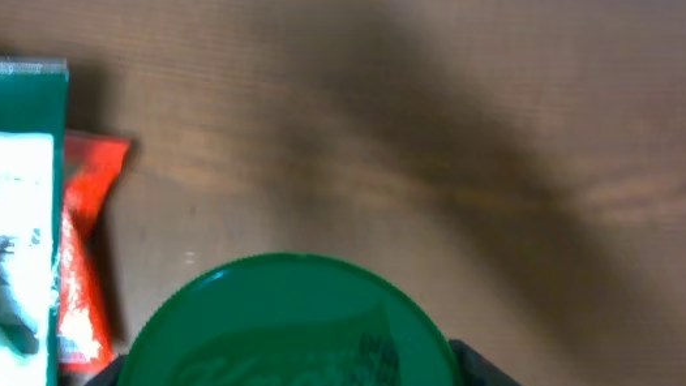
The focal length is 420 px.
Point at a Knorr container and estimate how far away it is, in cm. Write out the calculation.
Location: (290, 369)
Opposite edges: (127, 361), (454, 361)
Span in pixels = 454 - 127 = 327 px
Real span ≈ 5.7 cm
Depth = focal length × real span / span in pixels = 420 × 5.7 / 327 = 7.3 cm
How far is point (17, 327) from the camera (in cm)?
24.7
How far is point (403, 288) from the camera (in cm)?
31.8
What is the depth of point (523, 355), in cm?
32.2
